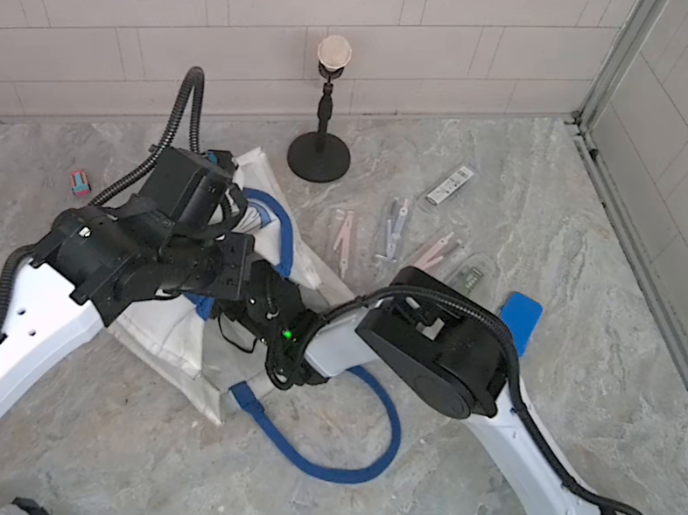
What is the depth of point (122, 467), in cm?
82.7
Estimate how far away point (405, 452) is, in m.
0.837
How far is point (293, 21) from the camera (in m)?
1.107
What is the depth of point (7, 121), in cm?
122.5
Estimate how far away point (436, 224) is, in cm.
107.1
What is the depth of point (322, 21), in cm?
110.8
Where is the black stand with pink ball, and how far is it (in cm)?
(321, 155), 115.2 cm
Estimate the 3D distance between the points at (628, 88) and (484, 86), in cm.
24.8
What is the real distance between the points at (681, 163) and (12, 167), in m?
1.105
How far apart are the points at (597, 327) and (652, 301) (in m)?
0.122
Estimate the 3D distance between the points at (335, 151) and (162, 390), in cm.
51.6
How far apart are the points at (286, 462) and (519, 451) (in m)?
0.316
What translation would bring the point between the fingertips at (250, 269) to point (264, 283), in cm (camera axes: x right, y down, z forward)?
1.7, 2.5, 5.3
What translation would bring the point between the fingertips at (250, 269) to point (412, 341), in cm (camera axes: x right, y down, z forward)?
15.1, 4.7, -12.9
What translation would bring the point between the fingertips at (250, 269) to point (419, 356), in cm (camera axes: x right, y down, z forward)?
15.5, 5.8, -13.9
